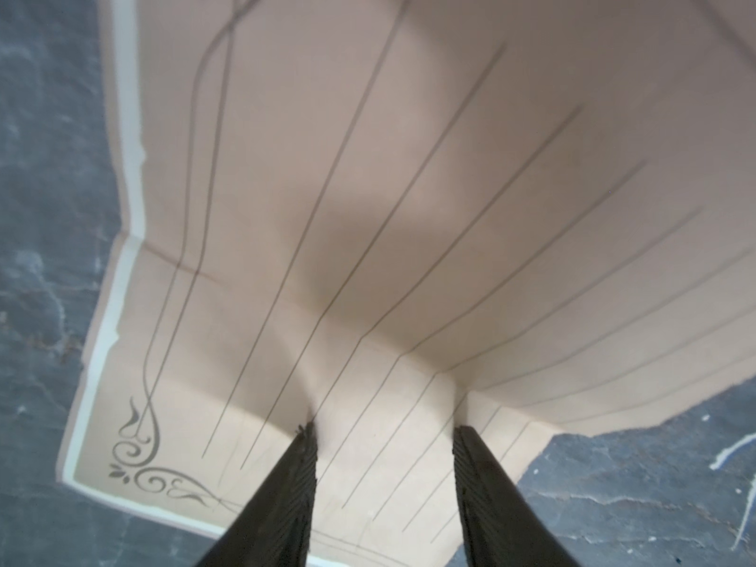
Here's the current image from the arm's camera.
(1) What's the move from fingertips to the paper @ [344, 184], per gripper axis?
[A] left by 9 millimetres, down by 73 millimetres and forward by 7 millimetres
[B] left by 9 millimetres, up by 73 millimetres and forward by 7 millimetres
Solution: B
